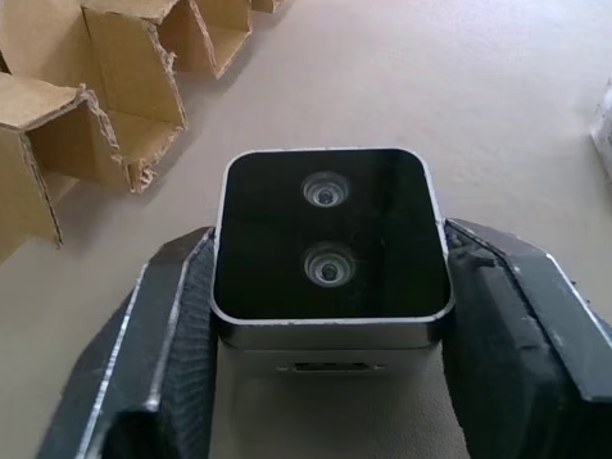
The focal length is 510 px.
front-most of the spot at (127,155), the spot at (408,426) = spot at (408,426)
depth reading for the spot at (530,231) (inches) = 5
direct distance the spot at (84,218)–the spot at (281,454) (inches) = 3
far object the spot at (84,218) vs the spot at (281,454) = spot at (84,218)
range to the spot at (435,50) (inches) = 6
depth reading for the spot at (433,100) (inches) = 6
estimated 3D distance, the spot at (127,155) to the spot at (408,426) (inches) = 3
